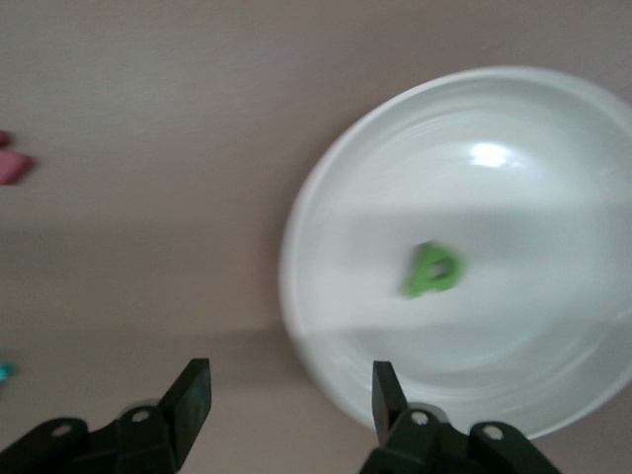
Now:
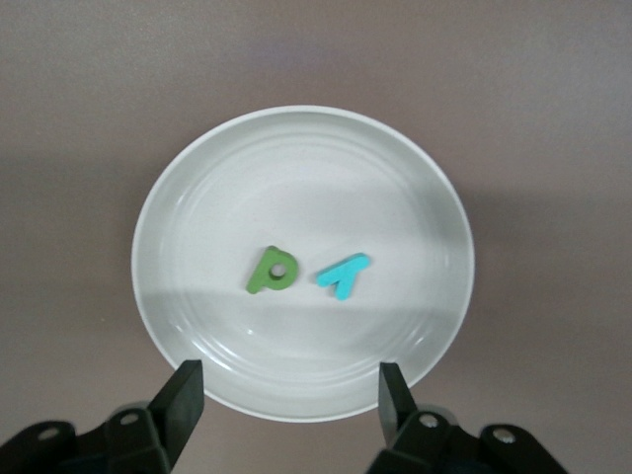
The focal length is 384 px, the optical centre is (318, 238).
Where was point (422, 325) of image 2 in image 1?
[617, 314]
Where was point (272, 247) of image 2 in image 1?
[429, 243]
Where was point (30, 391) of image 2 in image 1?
hidden
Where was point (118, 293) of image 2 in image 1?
[257, 316]
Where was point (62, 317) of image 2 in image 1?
[198, 350]
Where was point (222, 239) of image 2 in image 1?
[376, 239]
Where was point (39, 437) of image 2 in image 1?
on the gripper
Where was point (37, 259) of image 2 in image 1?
[170, 287]
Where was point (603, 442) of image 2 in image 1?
out of view
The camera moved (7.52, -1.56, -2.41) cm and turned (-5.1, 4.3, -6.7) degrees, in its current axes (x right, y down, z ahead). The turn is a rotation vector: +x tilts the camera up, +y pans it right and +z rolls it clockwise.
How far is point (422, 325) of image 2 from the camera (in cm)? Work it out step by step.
Same point in image 1: (617, 314)
Lens distortion: small
Without the rotation = (617, 314) rotated by (5.1, -4.3, 6.7) degrees = (561, 306)
Disparity in x = 561 - 422 = 139 px
Pixels from centre = 561 - 318 = 243 px
Depth = (focal length * move right - pixels from centre * move ahead) / disparity = (384 * 7.52 - 243 * (-2.41)) / 139 = (2887.68 - (-585.63)) / 139 = 3473.31 / 139 = 25.0 cm
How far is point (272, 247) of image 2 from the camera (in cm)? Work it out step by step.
Same point in image 1: (429, 243)
Lens distortion: small
Without the rotation = (429, 243) rotated by (5.1, -4.3, 6.7) degrees = (399, 220)
Disparity in x = 399 - 272 = 127 px
Pixels from centre = 399 - 318 = 81 px
Depth = (focal length * move right - pixels from centre * move ahead) / disparity = (384 * 7.52 - 81 * (-2.41)) / 127 = (2887.68 - (-195.21)) / 127 = 3082.89 / 127 = 24.3 cm
